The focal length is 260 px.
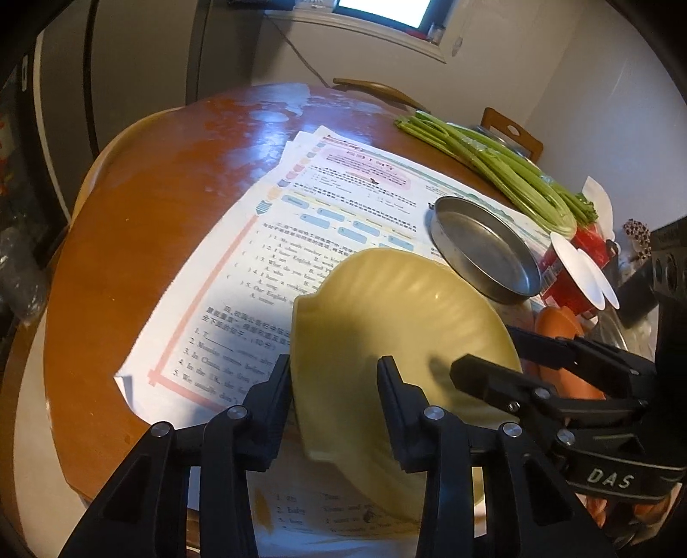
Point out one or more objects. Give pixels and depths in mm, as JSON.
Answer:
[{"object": "round wooden table", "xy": [150, 214], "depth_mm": 161}, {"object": "pale yellow ribbed plate", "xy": [408, 309], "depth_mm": 159}, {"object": "printed paper sheets", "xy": [266, 266], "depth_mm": 160}]

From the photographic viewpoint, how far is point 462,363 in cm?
12.0

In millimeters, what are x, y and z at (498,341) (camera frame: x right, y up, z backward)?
(102, -31, -145)

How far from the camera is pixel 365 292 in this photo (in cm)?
14.9

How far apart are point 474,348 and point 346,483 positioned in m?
0.112

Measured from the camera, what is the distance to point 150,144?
0.221 m

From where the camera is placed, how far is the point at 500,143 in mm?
554

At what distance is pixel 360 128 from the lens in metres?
0.374

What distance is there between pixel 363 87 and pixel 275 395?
1.393 m

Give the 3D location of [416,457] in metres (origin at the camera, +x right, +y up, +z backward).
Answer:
(0.023, -0.048, -0.065)

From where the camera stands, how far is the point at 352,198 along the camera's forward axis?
23.1 centimetres

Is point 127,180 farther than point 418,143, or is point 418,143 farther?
point 418,143

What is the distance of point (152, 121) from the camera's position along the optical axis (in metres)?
0.299

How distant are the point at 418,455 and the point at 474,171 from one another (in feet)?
1.656

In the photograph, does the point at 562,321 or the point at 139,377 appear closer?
the point at 139,377

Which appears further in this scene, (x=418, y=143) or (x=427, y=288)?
(x=418, y=143)

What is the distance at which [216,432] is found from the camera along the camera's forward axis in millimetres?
64

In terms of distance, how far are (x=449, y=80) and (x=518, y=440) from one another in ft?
5.011
